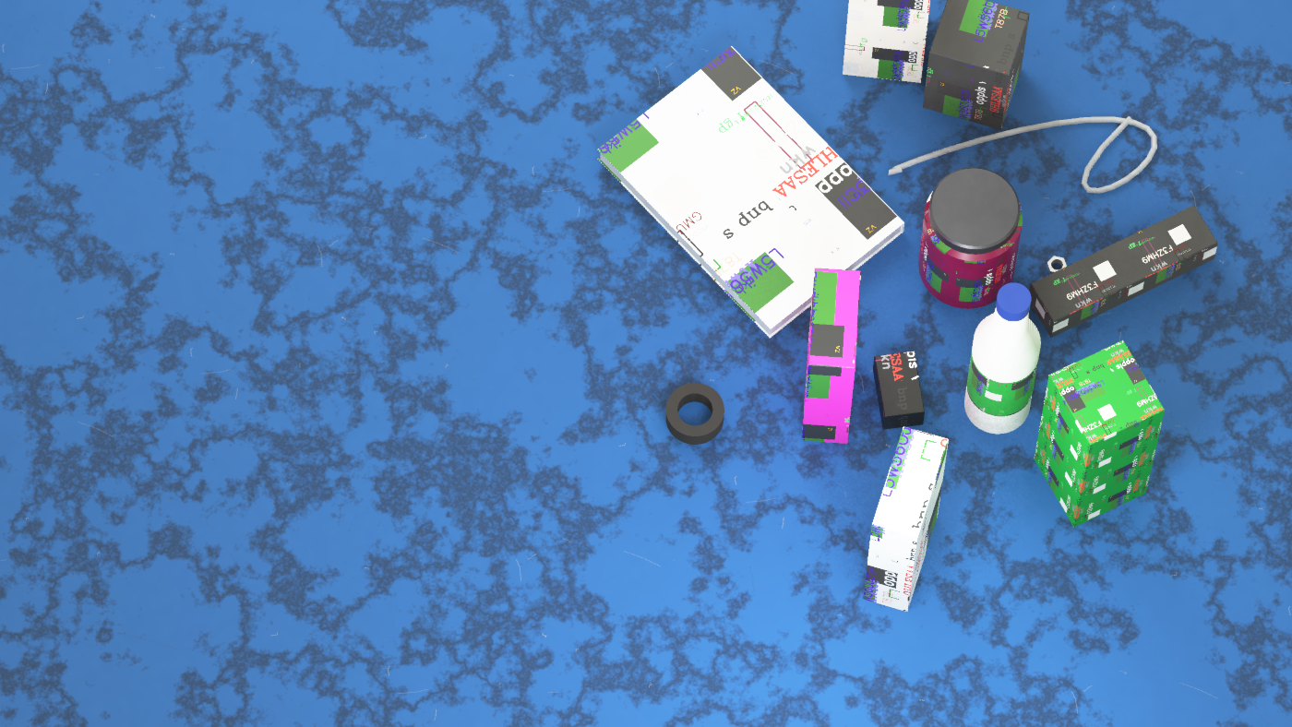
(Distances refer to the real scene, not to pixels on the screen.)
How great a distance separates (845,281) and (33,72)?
82.0cm

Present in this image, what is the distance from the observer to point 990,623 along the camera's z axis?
5199mm

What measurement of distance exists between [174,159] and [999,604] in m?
0.87

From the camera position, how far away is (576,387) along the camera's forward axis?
5289 millimetres

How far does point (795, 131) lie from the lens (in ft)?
17.63

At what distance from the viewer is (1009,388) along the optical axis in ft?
17.00

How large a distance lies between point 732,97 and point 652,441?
348 mm

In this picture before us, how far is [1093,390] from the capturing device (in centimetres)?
508.3

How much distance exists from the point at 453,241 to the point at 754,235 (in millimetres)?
278

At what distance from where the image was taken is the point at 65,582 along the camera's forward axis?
520.6 centimetres

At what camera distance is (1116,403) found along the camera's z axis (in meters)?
5.08

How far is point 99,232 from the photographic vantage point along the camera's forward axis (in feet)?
17.55

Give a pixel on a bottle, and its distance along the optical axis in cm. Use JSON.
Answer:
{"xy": [1003, 363], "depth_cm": 514.0}

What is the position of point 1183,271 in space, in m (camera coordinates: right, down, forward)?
(0.495, -0.084, 5.335)

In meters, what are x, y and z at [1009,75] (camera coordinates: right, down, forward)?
(0.332, -0.263, 5.295)
